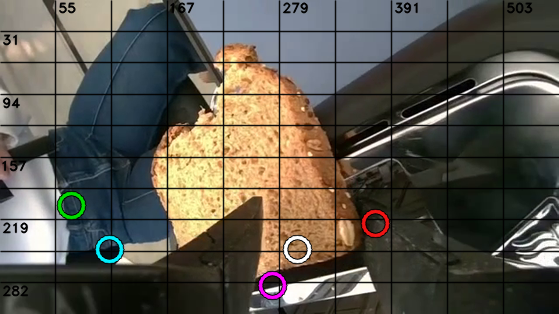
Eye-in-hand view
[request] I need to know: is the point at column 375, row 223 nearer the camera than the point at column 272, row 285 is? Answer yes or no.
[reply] yes
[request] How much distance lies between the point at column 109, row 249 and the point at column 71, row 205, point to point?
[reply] 0.17 metres
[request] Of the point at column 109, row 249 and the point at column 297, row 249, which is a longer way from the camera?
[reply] the point at column 109, row 249
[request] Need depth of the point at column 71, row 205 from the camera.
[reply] 0.61 metres
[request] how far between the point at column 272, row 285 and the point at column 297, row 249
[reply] 0.02 metres
